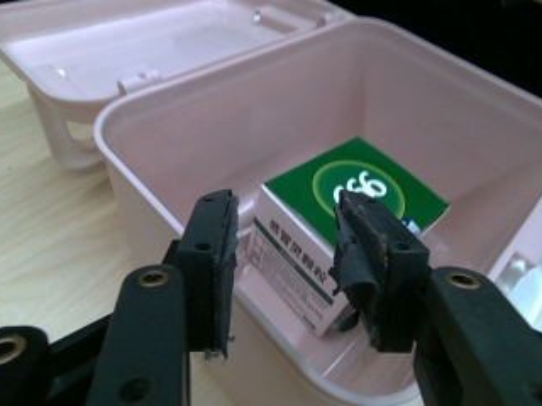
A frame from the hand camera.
What's the 3D distance point (410, 136) to point (182, 114), in cm? No need to be exact. Spell it out. Eighteen centimetres
What is the Euclidean distance between point (83, 361) and point (170, 139), in cm? No need to be exact. Spell it out. Fifteen centimetres
How far is point (324, 232) to point (368, 171), in cm? No need to be exact. Spell it out. Six centimetres
Give me the range from the camera to point (410, 136). In cm, please. No need to be exact. Spell it out. Twenty-eight centimetres
Which is nearest the camera out of point (368, 171) and point (324, 232)? Point (324, 232)
What is the distance between the camera and point (170, 139), in cm? No need to be exact. Spell it out. Nineteen centimetres
Depth check: which is nearer the camera, point (83, 361) or point (182, 114)? Point (83, 361)
What is the distance between the camera and point (154, 41), in cm? No need to be exact. Spell it out. Thirty centimetres
